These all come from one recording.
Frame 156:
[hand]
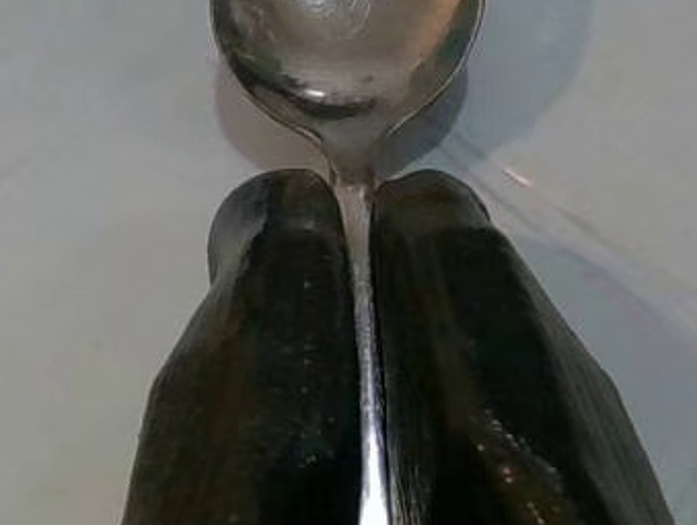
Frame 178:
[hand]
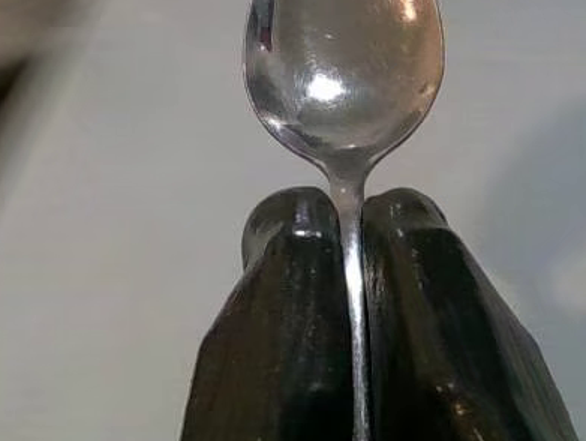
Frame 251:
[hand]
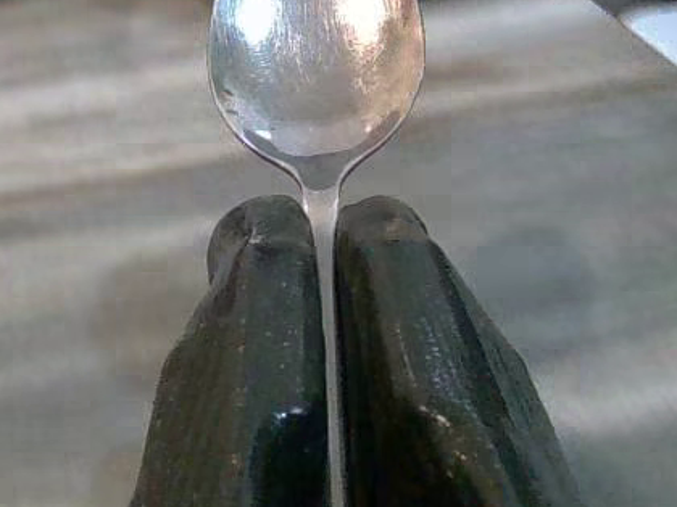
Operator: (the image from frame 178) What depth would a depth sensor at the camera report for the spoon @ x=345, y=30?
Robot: 11.4 cm.
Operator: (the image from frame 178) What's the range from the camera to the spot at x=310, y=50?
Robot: 11.4 cm.
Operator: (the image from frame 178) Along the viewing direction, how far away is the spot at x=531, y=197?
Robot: 17.4 cm.
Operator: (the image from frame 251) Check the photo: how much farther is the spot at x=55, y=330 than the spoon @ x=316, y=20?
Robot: 6.9 cm.
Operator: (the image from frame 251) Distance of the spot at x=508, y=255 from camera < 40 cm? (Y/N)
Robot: Y.
